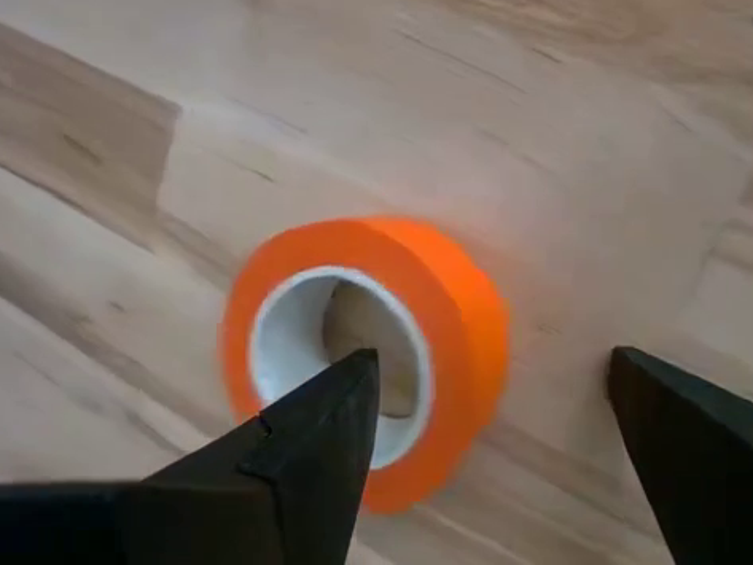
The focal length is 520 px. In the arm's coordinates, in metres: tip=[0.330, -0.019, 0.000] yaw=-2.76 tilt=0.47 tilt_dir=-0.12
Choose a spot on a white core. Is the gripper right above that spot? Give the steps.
White core: at (290, 346)
Where the gripper would land: (508, 367)
Gap right in the image ≈ -0.056 m
Gap up in the image ≈ 0.000 m
Image right, in the arm's axes = (cos(yaw), sin(yaw)) = (cos(-2.76), sin(-2.76)) = (-0.928, -0.372)
Image up, in the arm's axes = (-sin(yaw), cos(yaw)) = (0.372, -0.928)
Move = gap right * image right + gap up * image up = -0.056 * (-0.928, -0.372) + 0.000 * (0.372, -0.928) = (0.052, 0.021) m
New position = tip + move = (0.330, -0.019) + (0.052, 0.021) = (0.382, 0.002) m
Length of the move = sqrt(0.052^2 + 0.021^2) = 0.056 m
Lined up (within 0.02 m)? 0.056 >= 0.02, so no
